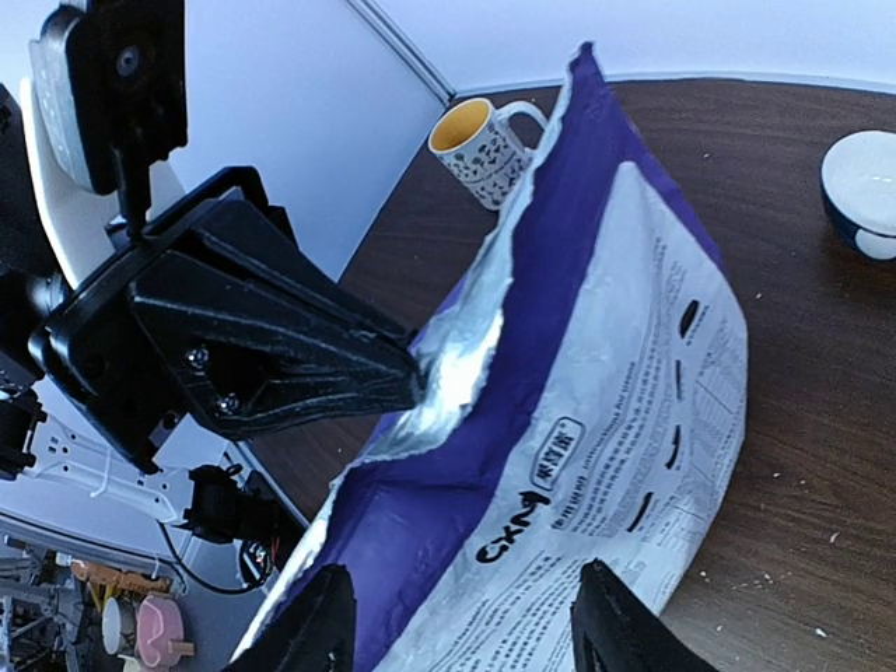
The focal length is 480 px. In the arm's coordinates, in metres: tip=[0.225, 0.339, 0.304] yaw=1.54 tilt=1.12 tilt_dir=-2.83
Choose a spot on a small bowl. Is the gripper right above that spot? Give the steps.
Small bowl: pixel (857, 206)
Where the gripper would land: (688, 583)
Gap right in the picture ≈ 0.222 m
Gap up in the picture ≈ 0.229 m
Picture right, in the arm's axes = (cos(yaw), sin(yaw)) = (cos(1.54), sin(1.54)) = (0.031, 1.000)
Picture up, in the arm's axes = (-sin(yaw), cos(yaw)) = (-1.000, 0.031)
Move = gap right × picture right + gap up × picture up = 0.222 × (0.031, 1.000) + 0.229 × (-1.000, 0.031) = (-0.222, 0.229) m
Target = tip + move = (0.225, 0.339) + (-0.222, 0.229) = (0.003, 0.568) m
Distance to move = √((-0.222)² + 0.229²) = 0.319 m
Lined up (within 0.02 m)? 0.319 ≥ 0.02, so no
